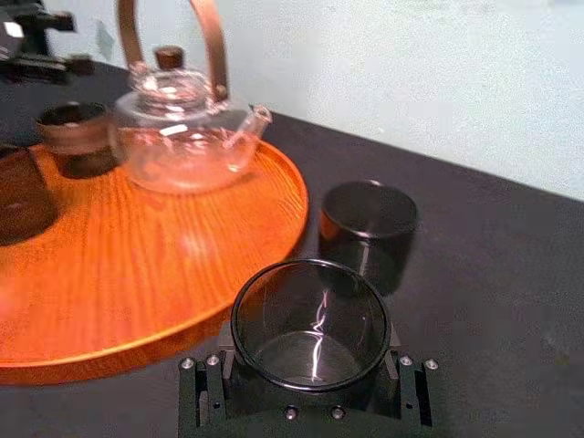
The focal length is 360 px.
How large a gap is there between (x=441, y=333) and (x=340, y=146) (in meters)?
0.280

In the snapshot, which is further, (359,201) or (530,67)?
(530,67)

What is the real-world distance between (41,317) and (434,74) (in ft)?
1.382

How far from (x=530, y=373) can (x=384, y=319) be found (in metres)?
0.115

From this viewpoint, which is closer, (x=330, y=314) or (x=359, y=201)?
(x=330, y=314)

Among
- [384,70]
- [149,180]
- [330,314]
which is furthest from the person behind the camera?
[384,70]

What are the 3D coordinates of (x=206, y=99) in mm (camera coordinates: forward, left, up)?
(318, 78, 111)

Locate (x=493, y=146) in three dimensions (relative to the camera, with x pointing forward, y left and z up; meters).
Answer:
(0.391, -0.218, 0.086)

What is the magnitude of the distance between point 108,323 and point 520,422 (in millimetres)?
247

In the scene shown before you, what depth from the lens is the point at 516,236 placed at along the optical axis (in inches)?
12.27

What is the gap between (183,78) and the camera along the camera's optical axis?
0.327 m

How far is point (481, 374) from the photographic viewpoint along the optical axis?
0.208 m

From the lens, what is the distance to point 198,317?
0.716ft

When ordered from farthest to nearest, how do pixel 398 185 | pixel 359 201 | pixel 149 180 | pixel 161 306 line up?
pixel 398 185 > pixel 149 180 > pixel 359 201 > pixel 161 306

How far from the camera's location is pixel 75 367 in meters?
0.195

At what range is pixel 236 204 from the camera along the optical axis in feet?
1.113

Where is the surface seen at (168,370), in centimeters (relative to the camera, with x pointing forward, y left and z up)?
(21.0, 7.4, -8.5)

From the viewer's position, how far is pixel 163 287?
0.842 ft

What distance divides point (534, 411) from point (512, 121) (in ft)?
0.946

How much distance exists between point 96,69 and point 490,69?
28.86 inches

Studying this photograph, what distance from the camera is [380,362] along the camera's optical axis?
15.3cm

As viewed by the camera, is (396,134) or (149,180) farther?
(396,134)

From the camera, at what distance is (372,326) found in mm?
173
